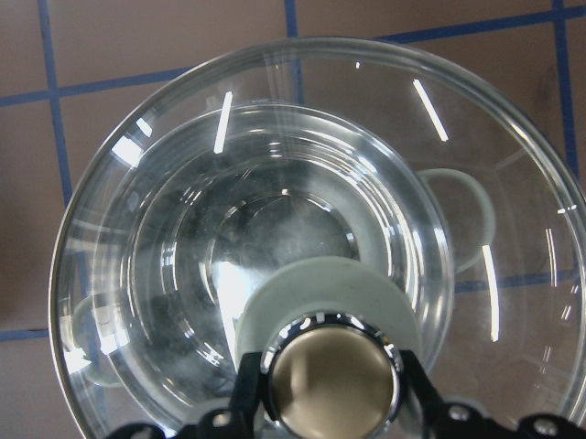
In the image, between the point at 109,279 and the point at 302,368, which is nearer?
the point at 302,368

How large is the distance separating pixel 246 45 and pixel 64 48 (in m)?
0.184

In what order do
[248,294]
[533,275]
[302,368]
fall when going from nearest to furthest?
[302,368]
[248,294]
[533,275]

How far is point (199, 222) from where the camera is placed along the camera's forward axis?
0.877 feet

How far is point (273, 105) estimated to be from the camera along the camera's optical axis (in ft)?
0.738

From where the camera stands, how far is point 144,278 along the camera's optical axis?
23.4cm

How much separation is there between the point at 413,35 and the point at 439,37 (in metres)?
0.024

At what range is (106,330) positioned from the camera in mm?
217

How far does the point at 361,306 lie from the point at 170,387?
13.7 centimetres

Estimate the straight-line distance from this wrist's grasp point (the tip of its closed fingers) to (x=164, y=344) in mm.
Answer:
119

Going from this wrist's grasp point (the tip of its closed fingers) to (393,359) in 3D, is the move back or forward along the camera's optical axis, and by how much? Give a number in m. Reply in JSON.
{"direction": "back", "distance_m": 0.025}

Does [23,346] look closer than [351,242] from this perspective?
No

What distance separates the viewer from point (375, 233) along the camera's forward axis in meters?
0.294

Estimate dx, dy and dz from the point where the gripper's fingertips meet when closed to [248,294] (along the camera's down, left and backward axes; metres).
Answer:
(-0.006, 0.045, -0.133)

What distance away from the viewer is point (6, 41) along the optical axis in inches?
16.67

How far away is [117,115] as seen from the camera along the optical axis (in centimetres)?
41.7

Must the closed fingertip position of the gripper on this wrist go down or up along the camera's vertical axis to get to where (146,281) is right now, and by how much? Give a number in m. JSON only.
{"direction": "up", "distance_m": 0.024}

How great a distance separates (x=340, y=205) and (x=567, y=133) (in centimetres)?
24.4

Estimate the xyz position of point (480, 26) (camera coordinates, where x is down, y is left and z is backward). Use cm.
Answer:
(-17.4, -16.6, -38.6)

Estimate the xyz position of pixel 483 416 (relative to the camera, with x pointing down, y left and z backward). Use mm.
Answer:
(52, -48, -109)

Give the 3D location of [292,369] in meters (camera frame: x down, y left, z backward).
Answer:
(0.048, 0.002, -0.134)

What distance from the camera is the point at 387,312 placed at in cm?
15.7

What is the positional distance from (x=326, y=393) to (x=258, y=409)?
0.024 metres

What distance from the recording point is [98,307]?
21.4 cm

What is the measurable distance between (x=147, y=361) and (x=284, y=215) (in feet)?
0.411

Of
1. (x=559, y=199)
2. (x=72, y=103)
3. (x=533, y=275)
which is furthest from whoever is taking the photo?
(x=72, y=103)

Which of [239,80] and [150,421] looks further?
[150,421]
